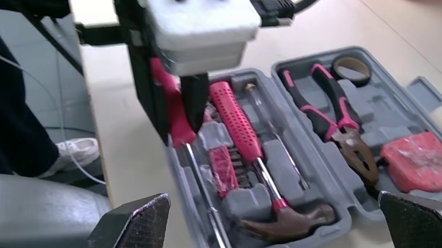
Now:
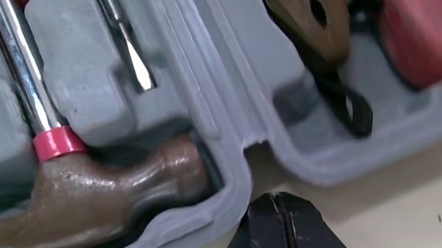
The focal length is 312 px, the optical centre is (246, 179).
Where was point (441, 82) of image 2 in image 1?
[413, 190]
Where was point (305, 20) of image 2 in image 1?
[362, 168]
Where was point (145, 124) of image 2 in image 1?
[307, 200]
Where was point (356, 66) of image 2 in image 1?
[381, 184]
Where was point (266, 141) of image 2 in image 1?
[354, 206]
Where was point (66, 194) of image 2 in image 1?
[289, 218]
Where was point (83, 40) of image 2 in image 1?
[287, 172]
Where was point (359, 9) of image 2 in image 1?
[380, 164]
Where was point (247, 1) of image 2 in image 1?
[341, 162]
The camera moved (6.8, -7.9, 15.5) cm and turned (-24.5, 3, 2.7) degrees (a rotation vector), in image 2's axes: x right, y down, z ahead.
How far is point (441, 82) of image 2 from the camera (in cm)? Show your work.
Match in image 1: (413, 190)
Lens distortion: small
With the camera's turn undone = (413, 190) rotated by (24.5, -3, -2.7) degrees = (403, 43)
Parallax in y = 43 - 82 = -39 px
Pixels from centre = 43 - 179 = -136 px
Depth = (focal length * move down - pixels from centre * move ahead) / parallax = (312 * (-7.9) - (-136) * 15.5) / (-39) = (-2464.8 - (-2108)) / (-39) = -356.8 / (-39) = 9.1 cm
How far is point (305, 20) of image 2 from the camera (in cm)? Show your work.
Match in image 1: (362, 168)
Lens distortion: small
With the camera's turn undone = (362, 168) rotated by (24.5, -3, -2.7) degrees = (352, 19)
Parallax in x = 352 - 305 = 47 px
Pixels from centre = 352 - 246 = 106 px
Depth = (focal length * move right - pixels from centre * move ahead) / parallax = (312 * 6.8 - 106 * 15.5) / 47 = (2121.6 - 1643) / 47 = 478.6 / 47 = 10.2 cm
